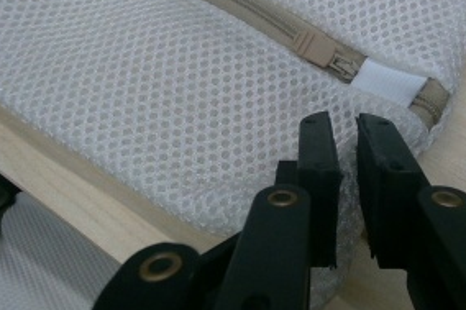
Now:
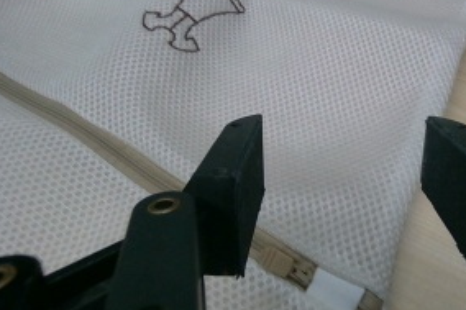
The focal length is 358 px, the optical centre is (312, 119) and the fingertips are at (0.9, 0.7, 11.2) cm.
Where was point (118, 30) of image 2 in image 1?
out of view
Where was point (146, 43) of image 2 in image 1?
out of view
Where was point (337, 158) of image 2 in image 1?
out of view
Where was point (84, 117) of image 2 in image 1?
out of view
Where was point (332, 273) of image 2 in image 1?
[384, 63]
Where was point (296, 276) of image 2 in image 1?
[337, 66]
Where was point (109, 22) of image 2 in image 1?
out of view
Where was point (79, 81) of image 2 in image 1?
out of view
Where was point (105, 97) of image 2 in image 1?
out of view
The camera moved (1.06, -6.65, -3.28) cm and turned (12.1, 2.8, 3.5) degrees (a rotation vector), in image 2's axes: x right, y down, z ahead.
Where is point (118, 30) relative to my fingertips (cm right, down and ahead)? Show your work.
Match in image 1: out of view, so can't triangulate
Depth ≈ 24.6 cm
Right of the camera = (x - centre x) * depth / focal length = (118 - 312) * 24.6 / 358 = -13.3 cm
Down from the camera = (y - centre y) * depth / focal length = (30 - 119) * 24.6 / 358 = -6.1 cm
From the fingertips = (right, down, depth) - fingertips = (-13.3, -6.1, 24.6) - (0.9, 0.7, 11.2) = (-14.2, -6.8, 13.4) cm
Is that point where the fingertips would close? no
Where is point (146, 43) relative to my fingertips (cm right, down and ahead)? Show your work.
Match in image 1: out of view, so can't triangulate
Depth ≈ 24.1 cm
Right of the camera = (x - centre x) * depth / focal length = (146 - 312) * 24.1 / 358 = -11.2 cm
Down from the camera = (y - centre y) * depth / focal length = (43 - 119) * 24.1 / 358 = -5.1 cm
From the fingertips = (right, down, depth) - fingertips = (-11.2, -5.1, 24.1) - (0.9, 0.7, 11.2) = (-12.1, -5.8, 12.9) cm
Is that point where the fingertips would close? no
